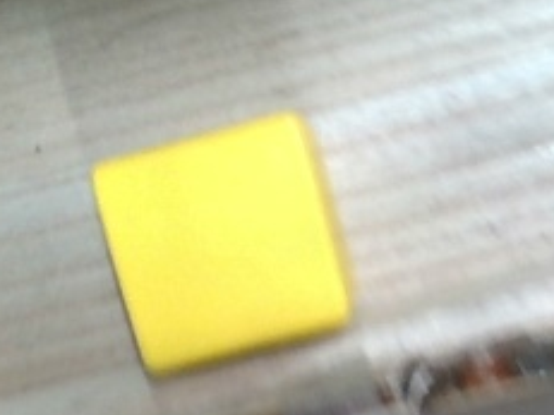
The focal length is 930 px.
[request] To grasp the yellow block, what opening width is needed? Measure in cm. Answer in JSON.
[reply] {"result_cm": 5.0}
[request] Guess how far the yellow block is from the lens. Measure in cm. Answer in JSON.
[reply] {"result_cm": 20.7}
